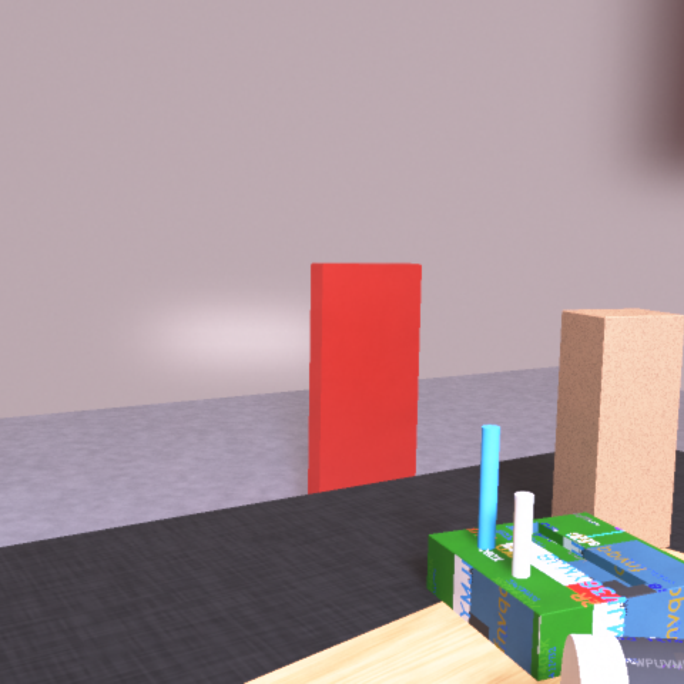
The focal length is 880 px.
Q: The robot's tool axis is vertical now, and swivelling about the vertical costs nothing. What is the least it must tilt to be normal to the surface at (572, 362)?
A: 90 deg
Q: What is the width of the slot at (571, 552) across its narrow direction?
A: 0.022 metres
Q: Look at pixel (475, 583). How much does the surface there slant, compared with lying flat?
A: 90 deg
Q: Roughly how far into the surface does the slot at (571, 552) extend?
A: 0.006 metres
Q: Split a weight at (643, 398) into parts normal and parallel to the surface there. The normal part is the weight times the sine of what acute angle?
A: 0 deg
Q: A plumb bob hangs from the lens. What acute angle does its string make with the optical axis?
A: 83 deg
